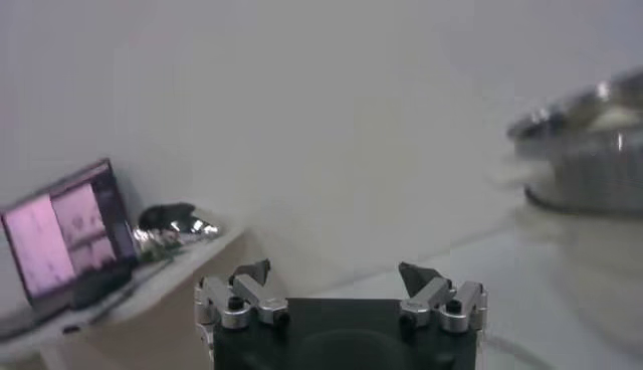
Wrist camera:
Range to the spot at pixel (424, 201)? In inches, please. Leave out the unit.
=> 26.7
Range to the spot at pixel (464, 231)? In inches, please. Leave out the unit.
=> 26.3
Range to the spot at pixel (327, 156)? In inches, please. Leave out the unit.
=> 27.6
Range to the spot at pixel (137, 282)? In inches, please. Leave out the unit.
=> 21.6
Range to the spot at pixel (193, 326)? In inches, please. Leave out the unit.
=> 32.5
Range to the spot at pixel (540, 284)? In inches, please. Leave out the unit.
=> 17.8
